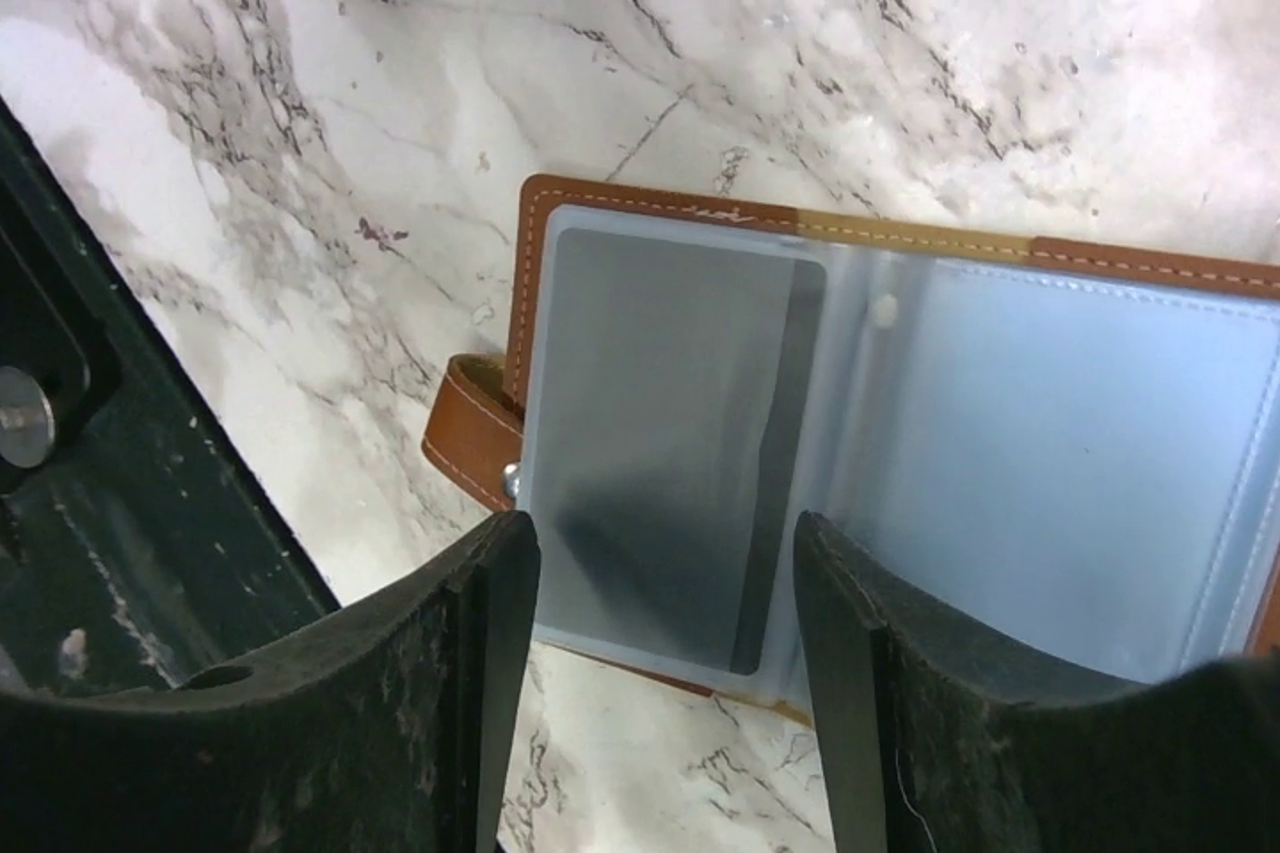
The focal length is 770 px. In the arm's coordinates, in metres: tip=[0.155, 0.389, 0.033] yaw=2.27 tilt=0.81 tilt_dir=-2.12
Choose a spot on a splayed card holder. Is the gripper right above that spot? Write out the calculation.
Splayed card holder: at (1106, 430)
Spot straight below the gripper: (678, 517)
Gap right in the image ~ 0.078 m
Gap up in the image ~ 0.020 m
Image right, in the arm's axes = (cos(yaw), sin(yaw)) = (cos(2.27), sin(2.27)) = (-0.644, 0.765)
Image up, in the arm's axes = (-sin(yaw), cos(yaw)) = (-0.765, -0.644)
Move = gap right * image right + gap up * image up = 0.078 * (-0.644, 0.765) + 0.020 * (-0.765, -0.644) = (-0.066, 0.047) m
New position = tip + move = (0.155, 0.389) + (-0.066, 0.047) = (0.089, 0.436) m
Length of the move = sqrt((-0.066)**2 + 0.047**2) = 0.081 m
Lined up (within 0.02 m)? 0.081 >= 0.02, so no
